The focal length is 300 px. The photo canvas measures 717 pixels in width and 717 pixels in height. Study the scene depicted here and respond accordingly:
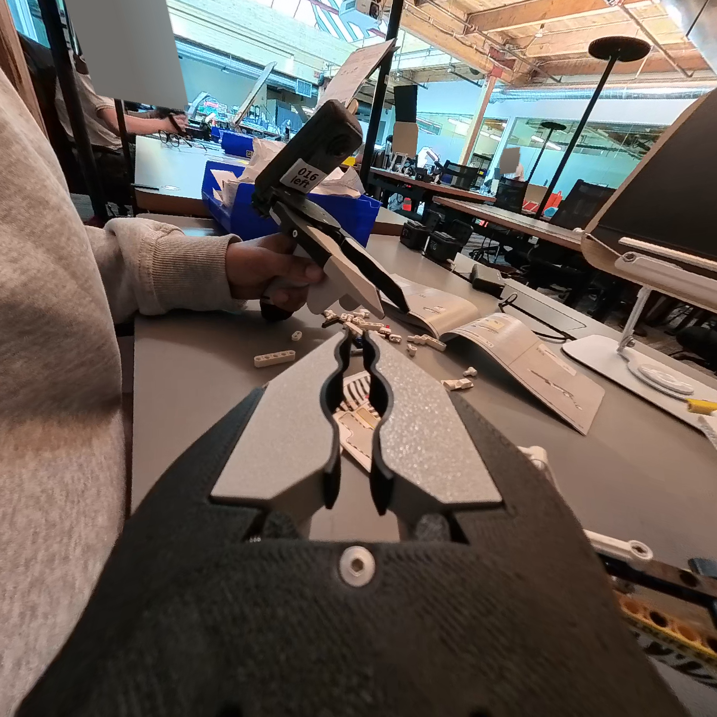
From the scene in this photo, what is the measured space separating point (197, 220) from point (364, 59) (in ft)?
3.37

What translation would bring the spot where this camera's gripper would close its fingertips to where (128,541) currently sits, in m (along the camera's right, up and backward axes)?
(-0.043, -0.049, 0.096)

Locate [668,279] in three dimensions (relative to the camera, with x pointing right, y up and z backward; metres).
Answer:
(0.339, 0.086, -0.329)

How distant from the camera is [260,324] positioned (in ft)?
1.09

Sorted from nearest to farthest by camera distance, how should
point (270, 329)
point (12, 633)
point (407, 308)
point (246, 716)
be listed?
point (246, 716), point (12, 633), point (407, 308), point (270, 329)

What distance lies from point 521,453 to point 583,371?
0.42 metres

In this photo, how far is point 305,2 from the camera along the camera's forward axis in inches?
180.93

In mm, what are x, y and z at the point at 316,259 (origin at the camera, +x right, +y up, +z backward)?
(-35, 82, -250)

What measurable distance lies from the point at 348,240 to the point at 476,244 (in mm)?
4804

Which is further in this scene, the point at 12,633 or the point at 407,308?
the point at 407,308

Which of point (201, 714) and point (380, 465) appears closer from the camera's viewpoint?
point (201, 714)

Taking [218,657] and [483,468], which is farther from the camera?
[483,468]

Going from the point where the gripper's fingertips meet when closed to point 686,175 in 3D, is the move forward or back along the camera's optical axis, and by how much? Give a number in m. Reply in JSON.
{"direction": "forward", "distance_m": 0.187}

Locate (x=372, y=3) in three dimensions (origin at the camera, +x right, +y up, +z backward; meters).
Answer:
(0.219, 5.403, -4.584)

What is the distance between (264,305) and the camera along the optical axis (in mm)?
328

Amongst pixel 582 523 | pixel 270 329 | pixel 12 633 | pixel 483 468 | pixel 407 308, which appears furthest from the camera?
pixel 270 329

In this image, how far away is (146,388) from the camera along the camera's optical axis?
8.92 inches

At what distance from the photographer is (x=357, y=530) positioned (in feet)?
0.57

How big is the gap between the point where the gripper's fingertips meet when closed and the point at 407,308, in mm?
150

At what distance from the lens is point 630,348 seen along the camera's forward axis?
466mm

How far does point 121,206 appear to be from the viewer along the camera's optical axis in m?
1.86

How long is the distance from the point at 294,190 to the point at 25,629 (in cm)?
33.1

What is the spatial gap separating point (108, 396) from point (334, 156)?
10.50 inches

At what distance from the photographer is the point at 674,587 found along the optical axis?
0.12m

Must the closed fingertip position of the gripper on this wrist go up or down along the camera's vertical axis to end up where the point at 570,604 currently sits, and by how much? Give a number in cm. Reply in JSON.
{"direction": "down", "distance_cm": 5.4}

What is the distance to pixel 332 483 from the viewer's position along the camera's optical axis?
0.07 metres

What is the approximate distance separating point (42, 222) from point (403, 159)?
3180 mm
